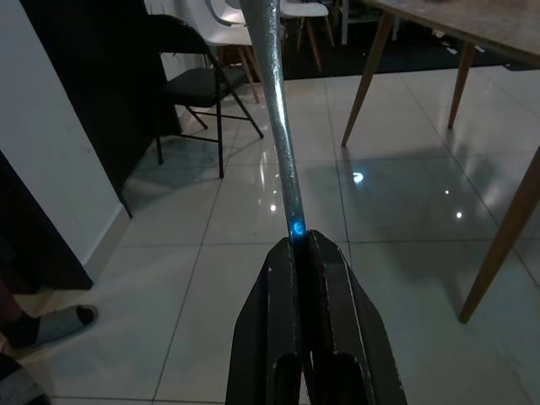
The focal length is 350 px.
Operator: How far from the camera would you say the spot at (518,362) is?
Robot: Looks like 828 millimeters.
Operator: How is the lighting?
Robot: The photo is dim, with a few bright reflections.
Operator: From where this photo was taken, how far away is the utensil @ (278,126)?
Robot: The camera is 100 millimeters from the utensil @ (278,126).
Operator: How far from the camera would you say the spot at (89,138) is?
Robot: I'd say 1092 millimeters.
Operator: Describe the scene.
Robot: A black gripper holds a long, shiny metal object upright in a dim indoor room. Behind it are a black folding chair, some white chairs and a table with wooden legs. Part of a person's foot in a grey and dark sock shows at the left edge.
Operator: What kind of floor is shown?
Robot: Shiny, light-coloured tiles
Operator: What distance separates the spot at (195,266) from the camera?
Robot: Depth: 1111 millimeters.
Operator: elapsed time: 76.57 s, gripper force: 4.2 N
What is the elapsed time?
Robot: The elapsed time is 76.57 s.
